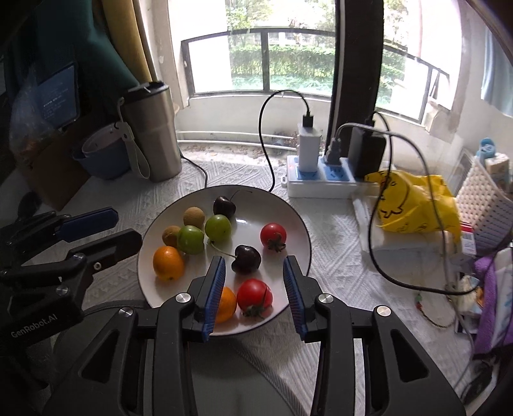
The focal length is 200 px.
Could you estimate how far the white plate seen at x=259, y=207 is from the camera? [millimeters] Approximately 235 mm.
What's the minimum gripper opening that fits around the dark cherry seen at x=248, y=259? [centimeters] Just about 2.4 cm.
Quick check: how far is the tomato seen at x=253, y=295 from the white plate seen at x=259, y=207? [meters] It comes to 0.114 m.
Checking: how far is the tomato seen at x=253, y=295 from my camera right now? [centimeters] Around 14.6 cm.
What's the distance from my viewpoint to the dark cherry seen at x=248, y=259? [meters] About 0.178 m.
